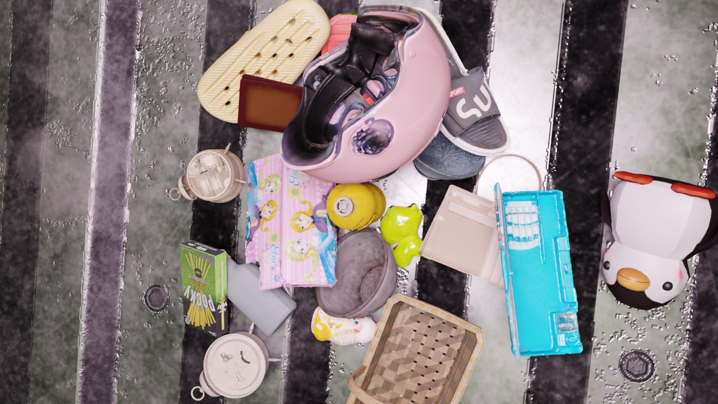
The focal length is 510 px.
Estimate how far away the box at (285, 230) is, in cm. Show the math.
Edges: (279, 153), (279, 287)
True size parallel to the image plane ≈ 20.9 cm
Size in pixels = 287 − 153 = 134 px
Depth = focal length × true size / size in pixels = 510 × 20.9 / 134 = 79.5 cm
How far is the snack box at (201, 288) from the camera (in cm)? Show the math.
Edges: (204, 244), (205, 332)
True size parallel to the image plane ≈ 14.8 cm
Size in pixels = √((205 − 204)² + (332 − 244)²) = 88 px
Depth = focal length × true size / size in pixels = 510 × 14.8 / 88 = 85.8 cm
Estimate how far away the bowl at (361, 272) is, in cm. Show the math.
Edges: (356, 230), (356, 318)
True size parallel to the image plane ≈ 13.6 cm
Size in pixels = 318 − 230 = 88 px
Depth = focal length × true size / size in pixels = 510 × 13.6 / 88 = 78.8 cm
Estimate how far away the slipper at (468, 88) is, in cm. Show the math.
Edges: (424, 9), (481, 156)
True size parallel to the image plane ≈ 23.4 cm
Size in pixels = √((481 − 424)² + (156 − 9)²) = 158 px
Depth = focal length × true size / size in pixels = 510 × 23.4 / 158 = 75.5 cm
